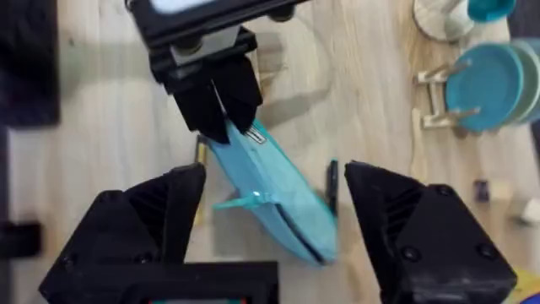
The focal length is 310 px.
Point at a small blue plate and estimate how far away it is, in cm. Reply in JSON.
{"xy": [484, 88], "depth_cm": 39.7}
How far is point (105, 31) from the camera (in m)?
0.457
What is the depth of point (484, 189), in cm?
43.6
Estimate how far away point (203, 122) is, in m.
0.336
